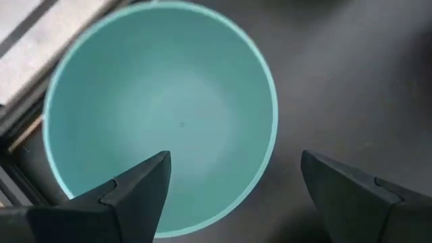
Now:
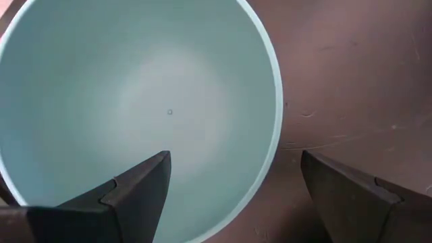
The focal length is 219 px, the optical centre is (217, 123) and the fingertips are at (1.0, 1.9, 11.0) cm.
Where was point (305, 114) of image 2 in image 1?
[297, 130]
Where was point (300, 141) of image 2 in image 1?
[292, 152]
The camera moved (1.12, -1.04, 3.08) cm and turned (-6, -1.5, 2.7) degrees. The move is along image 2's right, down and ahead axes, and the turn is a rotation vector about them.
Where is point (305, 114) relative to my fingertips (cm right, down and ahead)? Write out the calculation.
In image 1: (297, 130)
Lens distortion: small
Without the rotation = (297, 130) rotated by (6, 1.5, -2.7) degrees = (304, 103)
Parallax in y = 103 − 114 = -11 px
Pixels from centre = 103 − 123 = -20 px
Depth = (focal length × move down − pixels from centre × move ahead) / parallax = (219 × (-1.04) − (-20) × 3.08) / (-11) = (-227.76 − (-61.6)) / (-11) = -166.16 / (-11) = 15.1 cm
Right of the camera = (x − centre x) × depth / focal length = (305 − 217) × 15.1 / 219 = 6.1 cm
Down from the camera = (y − centre y) × depth / focal length = (114 − 123) × 15.1 / 219 = -0.6 cm
Offset = (right, down, depth) − fingertips = (6.1, -0.6, 15.1) − (1.0, 1.9, 11.0) = (5.1, -2.5, 4.1) cm
Is that point where the fingertips would close? no
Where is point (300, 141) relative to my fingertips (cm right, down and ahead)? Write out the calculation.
In image 1: (292, 152)
Lens distortion: small
Without the rotation = (292, 152) rotated by (6, 1.5, -2.7) degrees = (299, 125)
Parallax in y = 125 − 141 = -16 px
Pixels from centre = 125 − 123 = 2 px
Depth = (focal length × move down − pixels from centre × move ahead) / parallax = (219 × (-1.04) − 2 × 3.08) / (-16) = (-227.76 − 6.16) / (-16) = -233.92 / (-16) = 14.6 cm
Right of the camera = (x − centre x) × depth / focal length = (300 − 217) × 14.6 / 219 = 5.5 cm
Down from the camera = (y − centre y) × depth / focal length = (141 − 123) × 14.6 / 219 = 1.2 cm
Offset = (right, down, depth) − fingertips = (5.5, 1.2, 14.6) − (1.0, 1.9, 11.0) = (4.5, -0.7, 3.6) cm
Is that point where the fingertips would close? no
